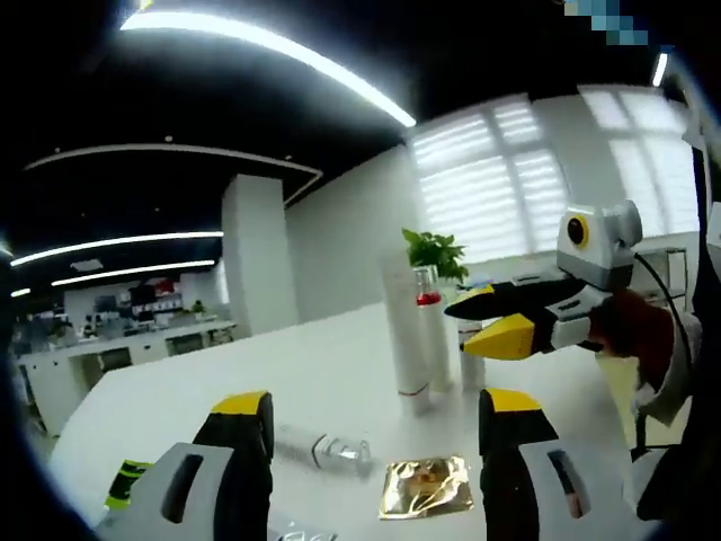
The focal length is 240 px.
Figure out whether the spot at (220, 355) or the spot at (314, 444) is nearer the camera.
Answer: The spot at (314, 444)
So which is further, the spot at (543, 196) or the spot at (294, 200)?
Answer: The spot at (294, 200)
What is the depth value of the spot at (276, 210)?
Answer: 2.87 m
Along the viewing direction, how far away is the spot at (178, 263)?
Answer: 3.98 m
What's the z-distance of the spot at (456, 134) from the camera?
Answer: 2.20 m
How far is it from the spot at (294, 200) over to the spot at (456, 134)?
Answer: 2.90 m
